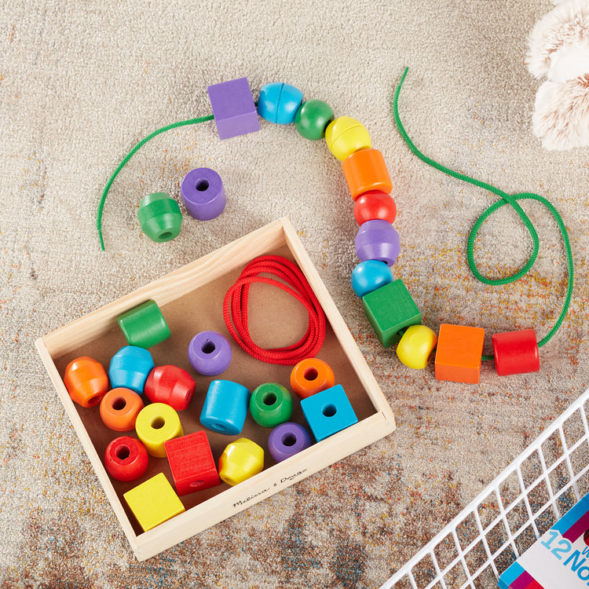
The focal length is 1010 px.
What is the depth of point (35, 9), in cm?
86.6
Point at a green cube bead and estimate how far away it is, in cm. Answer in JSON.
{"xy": [391, 312], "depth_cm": 74.3}
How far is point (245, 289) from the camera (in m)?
0.77
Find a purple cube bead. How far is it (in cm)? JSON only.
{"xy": [233, 108], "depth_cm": 80.0}
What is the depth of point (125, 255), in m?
0.79
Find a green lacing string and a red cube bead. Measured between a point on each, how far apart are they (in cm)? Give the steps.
Green lacing string: pixel (489, 211), depth ≈ 79.7 cm
Red cube bead: pixel (192, 462), depth ≈ 70.2 cm
Gap in the image plane ≈ 29.0 cm
Depth gap = 79.7 − 70.2 = 9.5 cm
Straight-line distance = √(gap in the image plane² + depth gap²) = √(29.0² + 9.5²) = 30.5 cm
